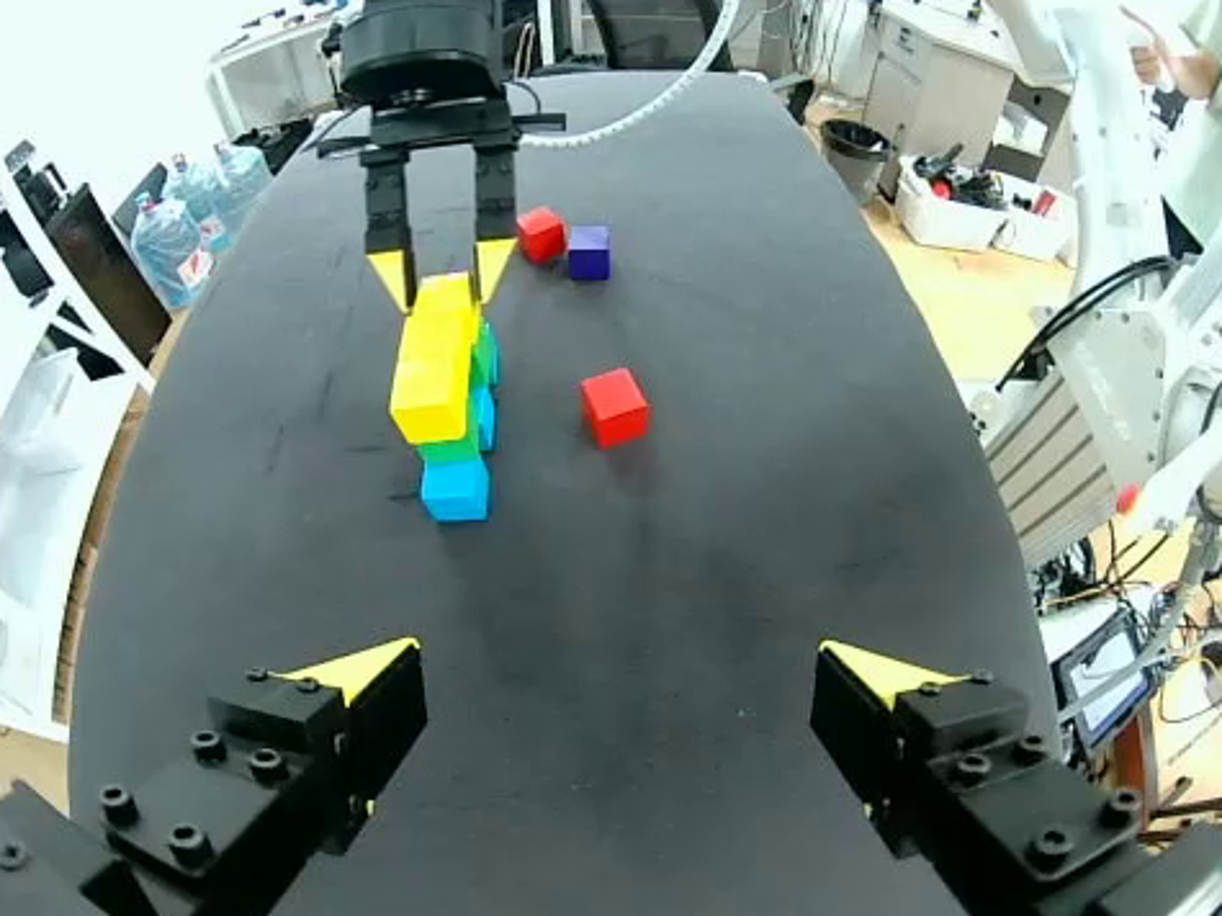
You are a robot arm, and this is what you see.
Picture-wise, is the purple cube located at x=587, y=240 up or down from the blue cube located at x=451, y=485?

Up

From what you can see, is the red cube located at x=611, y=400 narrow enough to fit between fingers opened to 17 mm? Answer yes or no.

No

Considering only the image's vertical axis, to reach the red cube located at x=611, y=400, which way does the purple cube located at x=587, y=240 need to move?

Down

